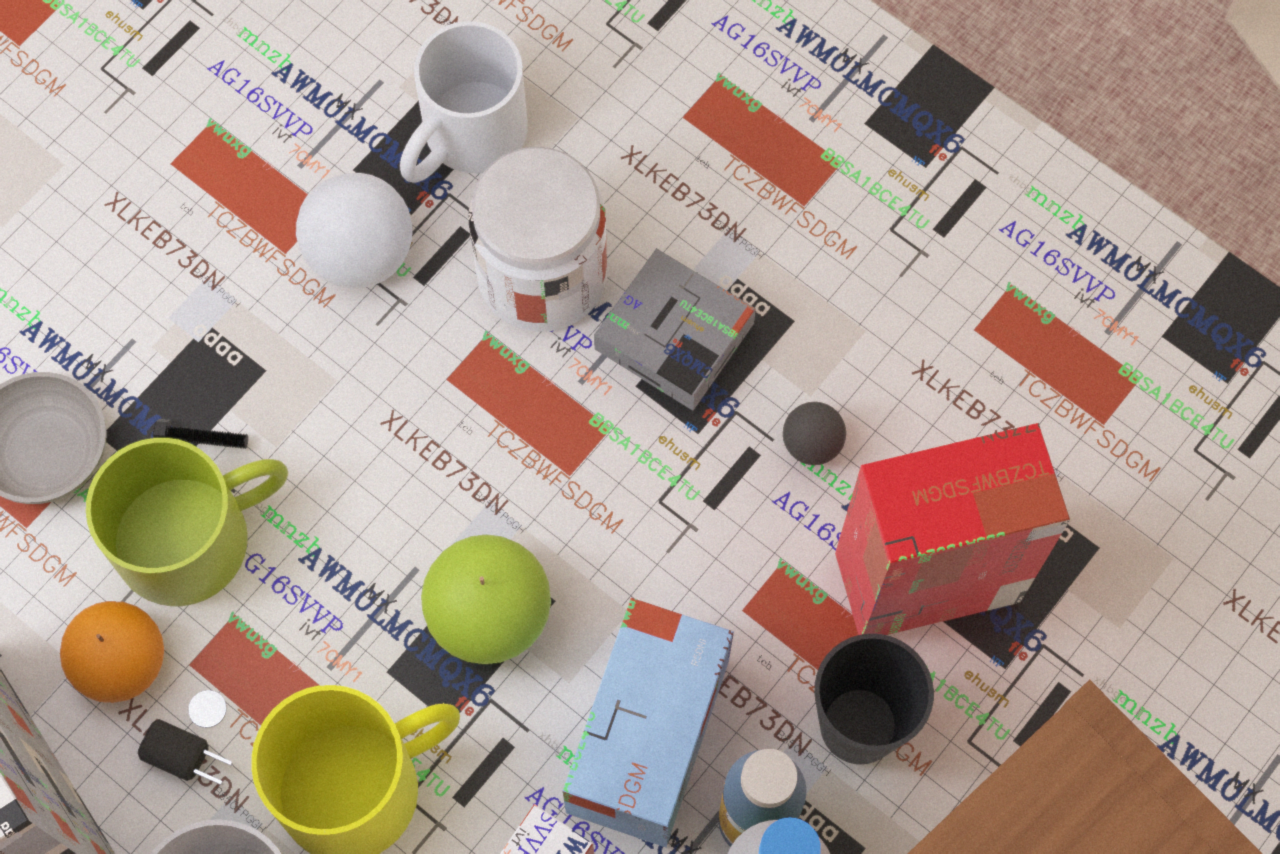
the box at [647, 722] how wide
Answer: 0.07 m
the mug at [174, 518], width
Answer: 0.10 m
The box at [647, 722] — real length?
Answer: 0.13 m
